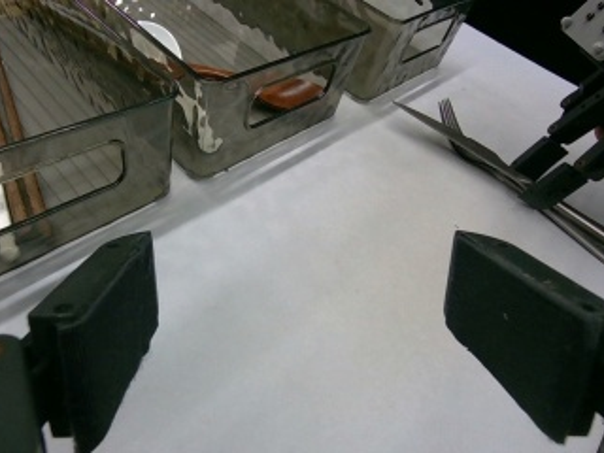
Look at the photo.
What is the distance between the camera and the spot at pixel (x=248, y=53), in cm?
37.6 cm.
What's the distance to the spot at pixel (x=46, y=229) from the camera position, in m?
0.192 m.
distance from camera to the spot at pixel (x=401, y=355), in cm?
22.9 cm.
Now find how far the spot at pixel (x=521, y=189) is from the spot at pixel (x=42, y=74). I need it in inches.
15.1 in.
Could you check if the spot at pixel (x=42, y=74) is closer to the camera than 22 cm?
No.
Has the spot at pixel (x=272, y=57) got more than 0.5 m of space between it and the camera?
No.
